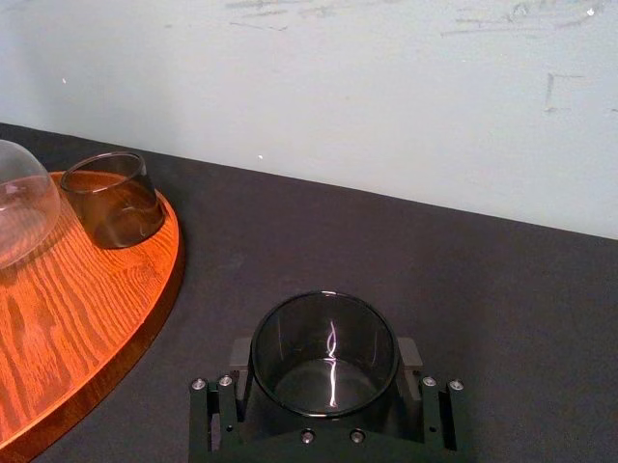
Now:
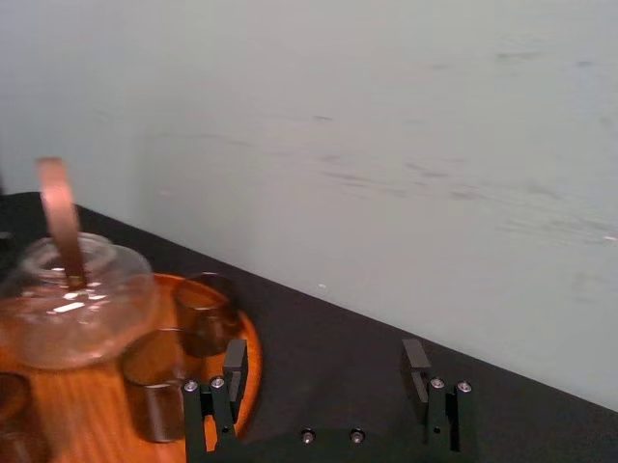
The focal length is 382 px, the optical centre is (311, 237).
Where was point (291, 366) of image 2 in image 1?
[220, 245]
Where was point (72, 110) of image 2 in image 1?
out of view
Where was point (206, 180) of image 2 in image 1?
[98, 51]
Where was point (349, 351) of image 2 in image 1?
[288, 220]
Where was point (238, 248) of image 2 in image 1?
[158, 131]
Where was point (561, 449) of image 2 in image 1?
[525, 282]
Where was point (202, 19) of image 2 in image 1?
out of view
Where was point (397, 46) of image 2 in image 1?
out of view
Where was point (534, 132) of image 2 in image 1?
out of view
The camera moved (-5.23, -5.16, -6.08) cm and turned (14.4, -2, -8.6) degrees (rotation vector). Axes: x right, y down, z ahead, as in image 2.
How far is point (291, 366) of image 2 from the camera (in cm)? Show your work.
Match in image 1: (220, 245)
Lens distortion: small
Without the rotation = (220, 245) rotated by (-14.4, 2, 8.6) degrees = (224, 329)
Parallax in x = 224 - 291 = -67 px
Pixels from centre = 224 - 311 = -87 px
Depth = (focal length * move right - pixels from centre * move ahead) / parallax = (382 * (-5.23) - (-87) * (-6.08)) / (-67) = (-1997.86 - 528.96) / (-67) = -2526.82 / (-67) = 37.7 cm
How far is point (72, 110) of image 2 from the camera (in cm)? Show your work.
Match in image 1: out of view, so can't triangulate
Estimated depth ≈ 68.2 cm
